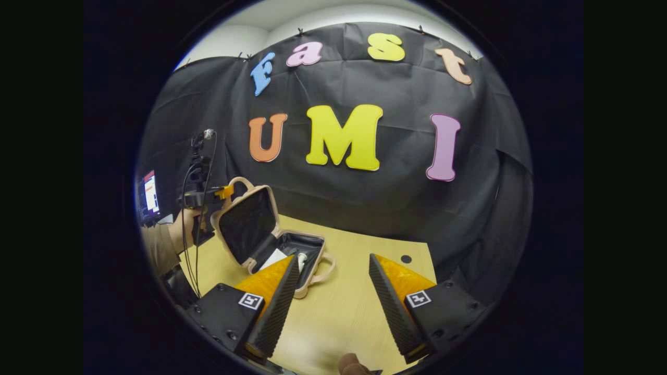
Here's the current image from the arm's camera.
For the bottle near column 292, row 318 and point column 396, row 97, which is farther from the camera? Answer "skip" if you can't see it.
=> skip
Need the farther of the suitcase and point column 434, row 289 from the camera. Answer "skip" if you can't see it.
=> the suitcase
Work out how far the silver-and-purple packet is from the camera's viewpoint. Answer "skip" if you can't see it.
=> skip
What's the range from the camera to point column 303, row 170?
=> 881 mm
